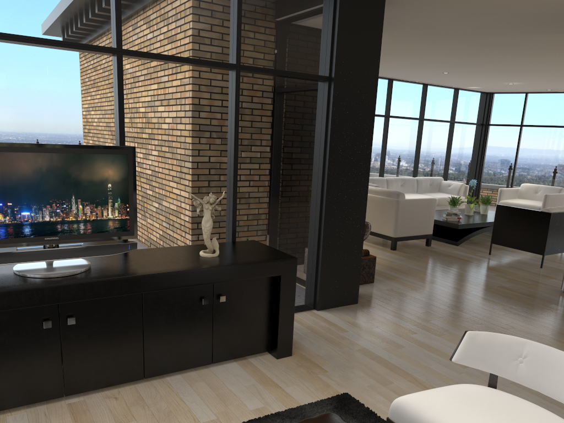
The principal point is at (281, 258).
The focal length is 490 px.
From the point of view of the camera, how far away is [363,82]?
417cm

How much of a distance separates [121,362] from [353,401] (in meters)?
1.43

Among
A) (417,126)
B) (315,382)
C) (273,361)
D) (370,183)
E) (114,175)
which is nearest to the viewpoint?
(114,175)

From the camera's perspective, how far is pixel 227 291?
10.6 feet

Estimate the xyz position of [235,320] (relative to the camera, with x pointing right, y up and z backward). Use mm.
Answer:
(-317, -424, -3313)

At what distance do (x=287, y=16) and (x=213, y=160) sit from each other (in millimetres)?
1260

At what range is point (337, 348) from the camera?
3.70 metres

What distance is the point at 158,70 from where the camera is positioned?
334 cm

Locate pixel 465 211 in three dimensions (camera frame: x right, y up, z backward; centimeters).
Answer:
(326, 82, -864)

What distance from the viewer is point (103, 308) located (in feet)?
9.22

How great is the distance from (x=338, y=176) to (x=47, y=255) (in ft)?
8.06

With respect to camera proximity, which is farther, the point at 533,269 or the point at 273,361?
the point at 533,269

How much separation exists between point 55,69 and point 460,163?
9.93 meters

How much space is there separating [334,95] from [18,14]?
7.59ft

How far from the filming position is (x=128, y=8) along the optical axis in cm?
315

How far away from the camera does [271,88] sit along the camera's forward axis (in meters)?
3.83

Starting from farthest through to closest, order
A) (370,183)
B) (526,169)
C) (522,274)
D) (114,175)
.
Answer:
(526,169) > (370,183) > (522,274) > (114,175)

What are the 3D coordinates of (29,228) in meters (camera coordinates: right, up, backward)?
(-1.40, 0.17, -2.70)

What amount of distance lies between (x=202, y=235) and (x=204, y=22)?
1.53 metres

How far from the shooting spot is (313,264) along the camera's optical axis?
445 cm

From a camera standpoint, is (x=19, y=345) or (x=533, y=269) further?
(x=533, y=269)

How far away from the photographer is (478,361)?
2.36 metres

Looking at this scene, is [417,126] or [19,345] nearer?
[19,345]
